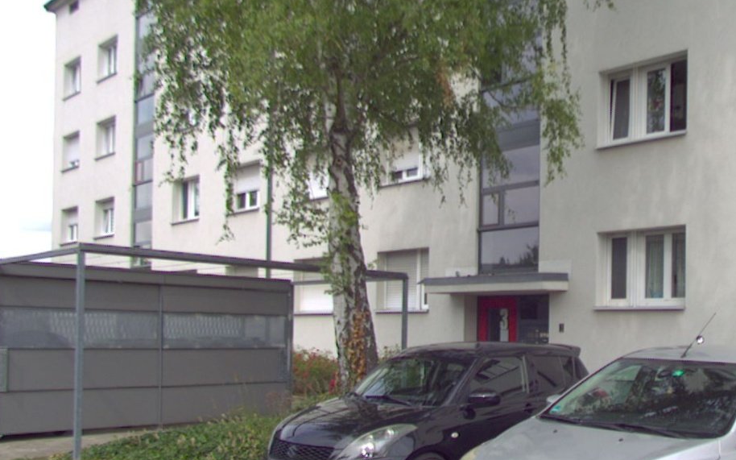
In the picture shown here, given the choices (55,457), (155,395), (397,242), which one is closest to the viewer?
(55,457)

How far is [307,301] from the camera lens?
20642 millimetres

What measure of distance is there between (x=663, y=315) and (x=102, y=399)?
27.8ft

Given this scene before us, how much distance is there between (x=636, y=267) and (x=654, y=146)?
1987 millimetres

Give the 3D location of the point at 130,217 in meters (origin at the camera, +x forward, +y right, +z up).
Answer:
(28.83, -7.79, 0.32)

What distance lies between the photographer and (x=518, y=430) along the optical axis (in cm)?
513

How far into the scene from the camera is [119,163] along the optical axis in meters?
29.8

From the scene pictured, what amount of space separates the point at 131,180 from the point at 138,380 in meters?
17.8

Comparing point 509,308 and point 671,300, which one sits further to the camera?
point 509,308

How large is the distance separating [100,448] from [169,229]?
53.2 feet

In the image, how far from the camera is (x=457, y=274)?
16.1 meters

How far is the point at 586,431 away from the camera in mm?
4882

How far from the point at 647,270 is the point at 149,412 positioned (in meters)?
8.15

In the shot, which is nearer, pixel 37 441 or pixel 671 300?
pixel 37 441

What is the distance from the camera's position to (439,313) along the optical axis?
648 inches

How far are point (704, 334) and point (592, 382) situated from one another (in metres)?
7.00

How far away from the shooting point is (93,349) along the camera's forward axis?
11.9 m

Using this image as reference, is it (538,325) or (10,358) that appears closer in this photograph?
(10,358)

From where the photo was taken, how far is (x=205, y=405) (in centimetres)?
1268

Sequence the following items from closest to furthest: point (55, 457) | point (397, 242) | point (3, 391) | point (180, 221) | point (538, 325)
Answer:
point (55, 457), point (3, 391), point (538, 325), point (397, 242), point (180, 221)

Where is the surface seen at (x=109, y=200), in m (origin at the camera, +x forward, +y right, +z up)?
(30.27, -8.88, 0.90)

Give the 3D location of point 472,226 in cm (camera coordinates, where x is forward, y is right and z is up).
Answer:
(1593, 209, 6)

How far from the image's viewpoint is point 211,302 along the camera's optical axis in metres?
12.9
